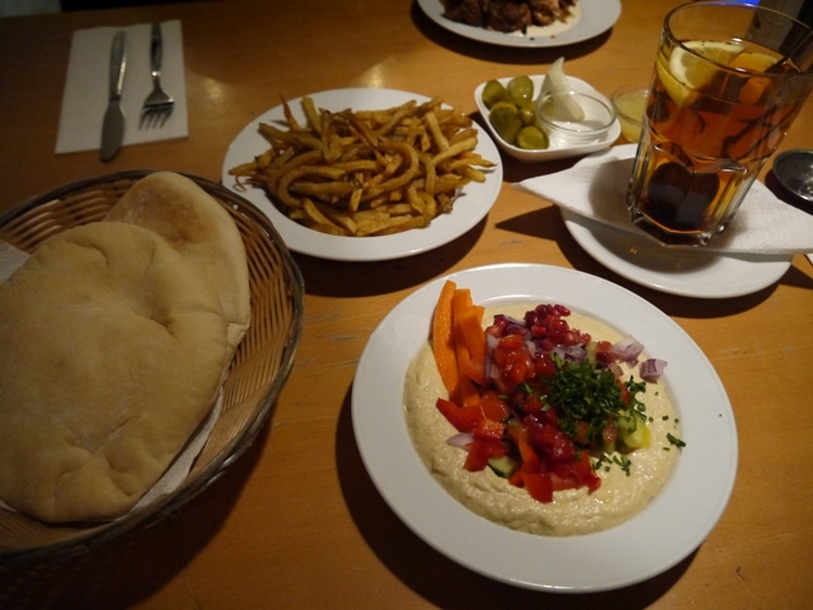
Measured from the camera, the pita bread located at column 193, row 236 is 48.3 cm away.
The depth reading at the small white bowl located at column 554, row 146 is 66.8 cm.
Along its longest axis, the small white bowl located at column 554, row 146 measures 11.6 cm.
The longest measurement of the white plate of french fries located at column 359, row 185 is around 21.4 cm.
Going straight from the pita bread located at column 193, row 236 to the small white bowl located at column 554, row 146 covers 33.6 cm.
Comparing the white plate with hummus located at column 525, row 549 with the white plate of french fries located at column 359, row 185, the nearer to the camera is the white plate with hummus.
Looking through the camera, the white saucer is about 57.0 cm away.
